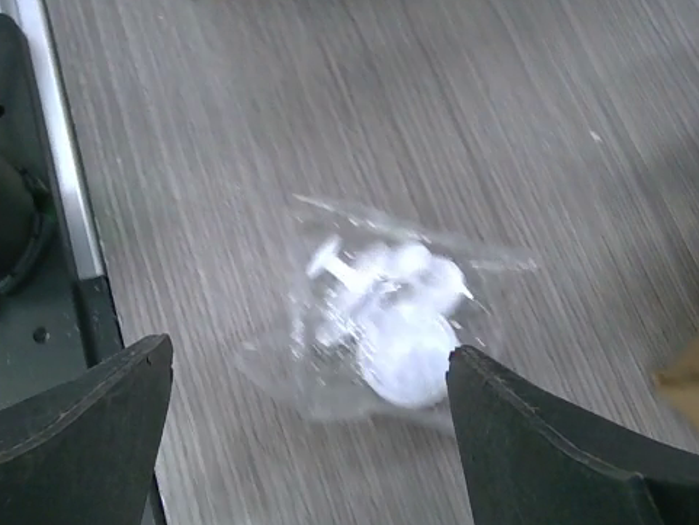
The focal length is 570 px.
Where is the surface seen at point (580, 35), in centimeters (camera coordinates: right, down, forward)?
(10.4, -10.2, 26.6)

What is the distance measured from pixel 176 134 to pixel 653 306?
8.22 inches

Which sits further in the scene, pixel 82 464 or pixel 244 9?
pixel 244 9

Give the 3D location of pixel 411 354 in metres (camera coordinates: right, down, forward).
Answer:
(0.020, 0.030, 0.189)

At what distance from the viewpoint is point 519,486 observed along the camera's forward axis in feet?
0.324

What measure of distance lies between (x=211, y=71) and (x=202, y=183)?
54 millimetres

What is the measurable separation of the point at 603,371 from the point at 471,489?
0.118 m

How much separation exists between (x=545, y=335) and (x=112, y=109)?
20.5 centimetres

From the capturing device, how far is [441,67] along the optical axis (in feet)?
0.848

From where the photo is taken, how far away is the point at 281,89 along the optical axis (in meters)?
0.252

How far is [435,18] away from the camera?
0.871 feet

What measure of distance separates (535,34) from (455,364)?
0.184 m

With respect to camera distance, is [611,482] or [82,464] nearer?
[611,482]

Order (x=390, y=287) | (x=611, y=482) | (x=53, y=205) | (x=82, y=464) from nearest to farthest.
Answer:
1. (x=611, y=482)
2. (x=82, y=464)
3. (x=390, y=287)
4. (x=53, y=205)

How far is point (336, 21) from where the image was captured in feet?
0.863

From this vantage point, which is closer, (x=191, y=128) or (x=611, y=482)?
(x=611, y=482)

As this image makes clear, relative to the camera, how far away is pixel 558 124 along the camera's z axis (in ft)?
0.829

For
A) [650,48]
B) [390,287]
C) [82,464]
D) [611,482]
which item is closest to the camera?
[611,482]

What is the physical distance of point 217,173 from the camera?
239 mm

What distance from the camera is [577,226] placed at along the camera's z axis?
240mm

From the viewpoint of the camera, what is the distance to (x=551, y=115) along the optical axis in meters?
0.254

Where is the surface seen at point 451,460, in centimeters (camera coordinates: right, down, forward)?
(3.8, 7.4, 21.1)

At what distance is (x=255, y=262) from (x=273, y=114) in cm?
6.7
